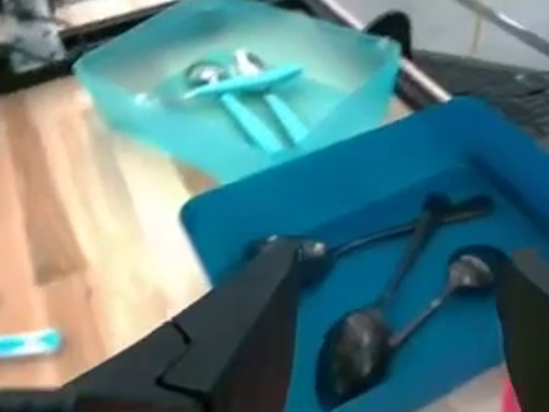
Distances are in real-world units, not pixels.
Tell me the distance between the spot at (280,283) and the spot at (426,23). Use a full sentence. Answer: A straight line from the spot at (280,283) to the spot at (426,23) would be 248.7 centimetres long.
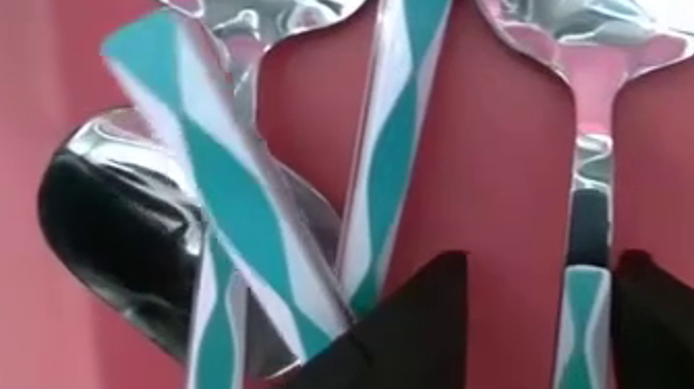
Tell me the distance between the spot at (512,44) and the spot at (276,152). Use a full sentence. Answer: A straight line from the spot at (512,44) to the spot at (276,152) would be 4.1 centimetres long.
